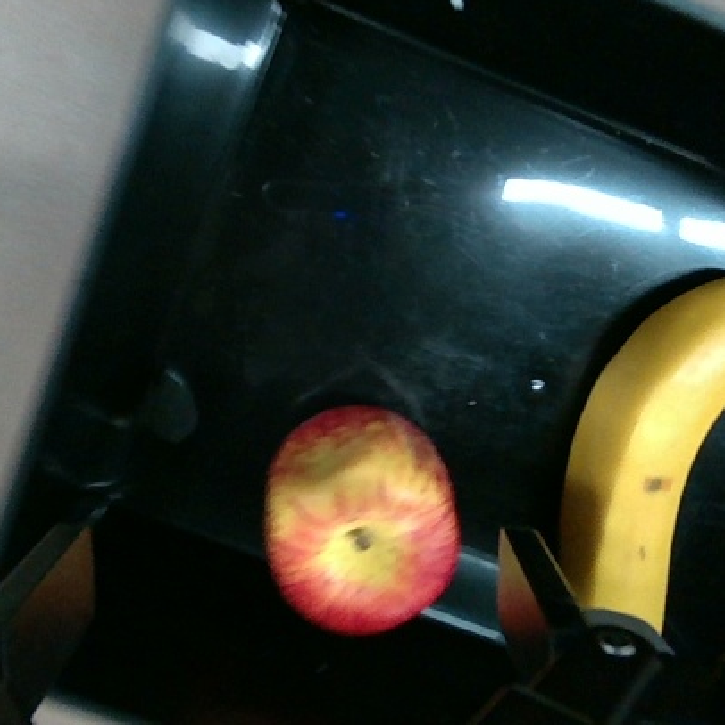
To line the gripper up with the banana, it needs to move 5 inches to the right.
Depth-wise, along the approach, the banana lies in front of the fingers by 3 inches.
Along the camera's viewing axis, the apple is 9 inches out.
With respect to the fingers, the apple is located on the right.
